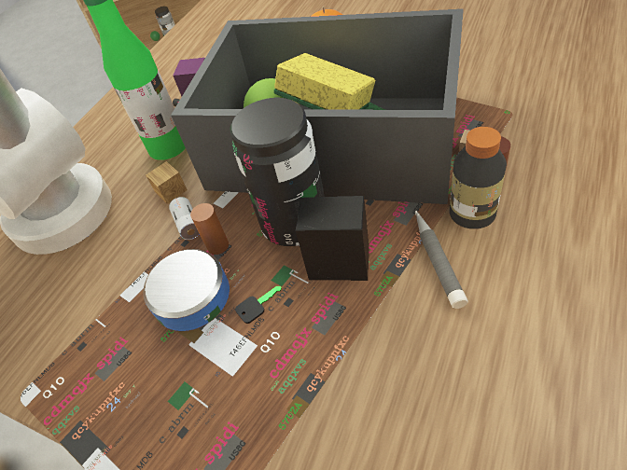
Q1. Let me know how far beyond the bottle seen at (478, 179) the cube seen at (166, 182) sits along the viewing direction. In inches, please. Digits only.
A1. 5.2

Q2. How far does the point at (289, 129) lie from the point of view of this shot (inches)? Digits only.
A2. 17.8

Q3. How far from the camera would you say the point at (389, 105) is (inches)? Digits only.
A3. 26.9

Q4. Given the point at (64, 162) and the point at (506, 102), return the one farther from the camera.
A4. point at (506, 102)

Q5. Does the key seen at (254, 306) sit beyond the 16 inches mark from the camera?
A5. Yes.

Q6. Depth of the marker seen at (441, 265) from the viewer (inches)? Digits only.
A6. 19.5

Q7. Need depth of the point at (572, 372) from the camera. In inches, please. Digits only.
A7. 16.8

